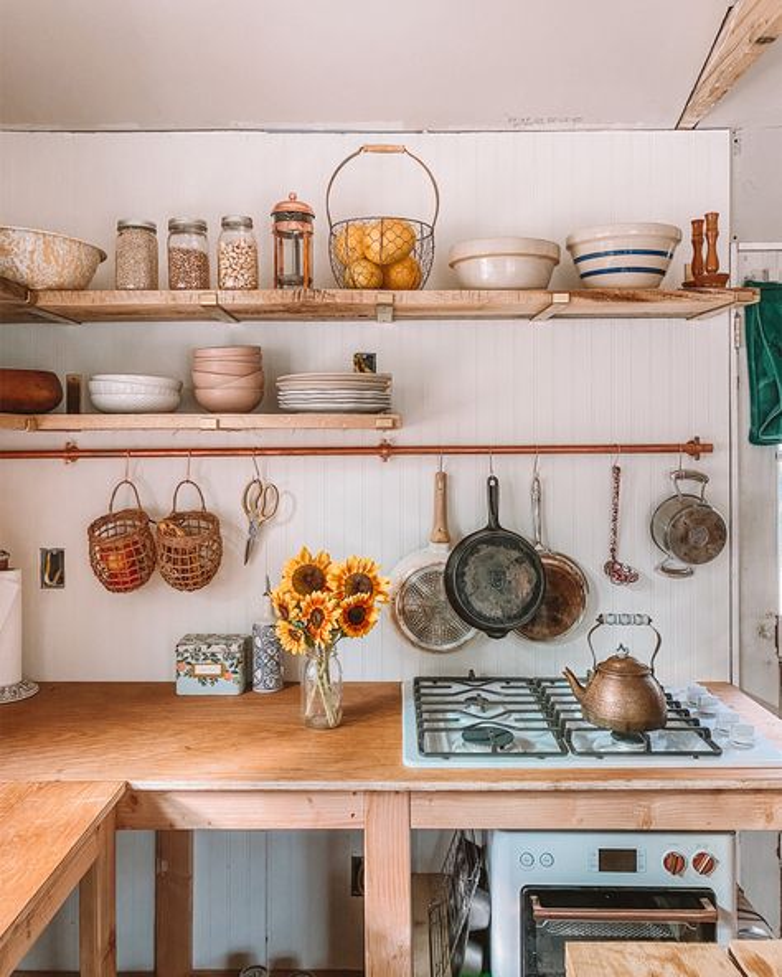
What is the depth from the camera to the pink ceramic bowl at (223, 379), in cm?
219.3
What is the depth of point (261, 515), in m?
2.430
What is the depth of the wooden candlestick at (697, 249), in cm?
219.3
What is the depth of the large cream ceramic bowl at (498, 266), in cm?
211.5
